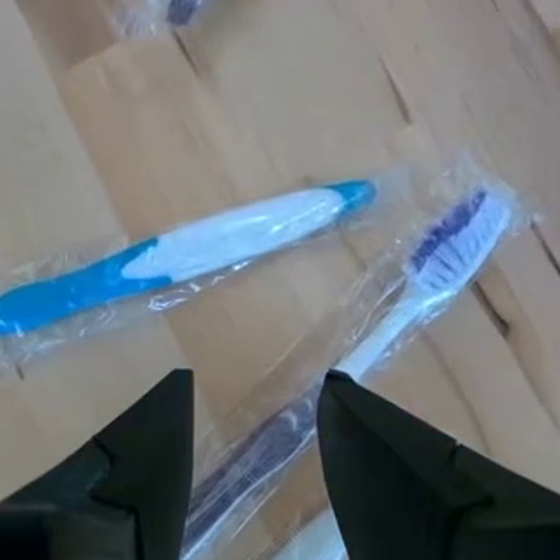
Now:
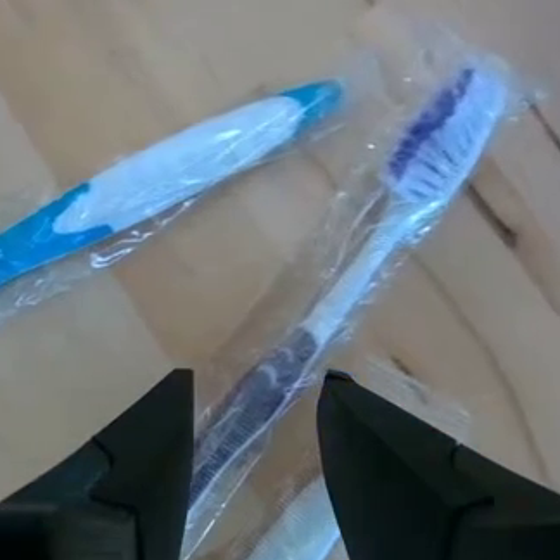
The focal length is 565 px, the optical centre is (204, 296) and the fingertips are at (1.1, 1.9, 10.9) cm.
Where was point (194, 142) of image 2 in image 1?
[249, 217]
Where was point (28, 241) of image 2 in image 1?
[99, 280]
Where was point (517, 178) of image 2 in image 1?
[516, 282]
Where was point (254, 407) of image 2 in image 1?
[275, 447]
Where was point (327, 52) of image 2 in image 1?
[368, 158]
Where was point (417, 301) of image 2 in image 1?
[423, 372]
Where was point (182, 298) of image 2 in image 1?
[223, 346]
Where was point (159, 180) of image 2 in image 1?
[217, 245]
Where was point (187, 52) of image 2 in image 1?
[251, 142]
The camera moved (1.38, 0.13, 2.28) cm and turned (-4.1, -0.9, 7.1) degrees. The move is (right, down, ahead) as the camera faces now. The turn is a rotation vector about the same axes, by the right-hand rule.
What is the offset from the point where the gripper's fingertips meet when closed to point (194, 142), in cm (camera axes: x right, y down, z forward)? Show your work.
Match in image 1: (249, 217)
Lens distortion: small
Corrected for the turn = (249, 217) rotated by (4.1, 0.9, -7.1) degrees = (246, 170)
Disparity in x = 246 − 194 = 52 px
Pixels from centre = 246 − 204 = 42 px
Depth = (focal length × move right − pixels from centre × move ahead) / disparity = (565 × 1.38 − 42 × 2.28) / 52 = (779.7 − 95.76) / 52 = 683.94 / 52 = 13.2 cm
Right of the camera = (x − centre x) × depth / focal length = (194 − 204) × 13.2 / 565 = -0.2 cm
Down from the camera = (y − centre y) × depth / focal length = (142 − 296) × 13.2 / 565 = -3.6 cm
From the fingertips = (right, down, depth) − fingertips = (-0.2, -3.6, 13.2) − (1.1, 1.9, 10.9) = (-1.3, -5.5, 2.3) cm
Is that point where the fingertips would close? no
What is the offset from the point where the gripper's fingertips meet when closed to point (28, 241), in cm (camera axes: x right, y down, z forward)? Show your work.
Match in image 1: (99, 280)
Lens distortion: small
Corrected for the turn = (99, 280) rotated by (4.1, 0.9, -7.1) degrees = (104, 252)
Disparity in x = 104 − 28 = 76 px
Pixels from centre = 104 − 204 = -100 px
Depth = (focal length × move right − pixels from centre × move ahead) / disparity = (565 × 1.38 − (-100) × 2.28) / 76 = (779.7 − (-228)) / 76 = 1007.7 / 76 = 13.3 cm
Right of the camera = (x − centre x) × depth / focal length = (28 − 204) × 13.3 / 565 = -4.1 cm
Down from the camera = (y − centre y) × depth / focal length = (241 − 296) × 13.3 / 565 = -1.3 cm
From the fingertips = (right, down, depth) − fingertips = (-4.1, -1.3, 13.3) − (1.1, 1.9, 10.9) = (-5.2, -3.2, 2.4) cm
Is that point where the fingertips would close? no
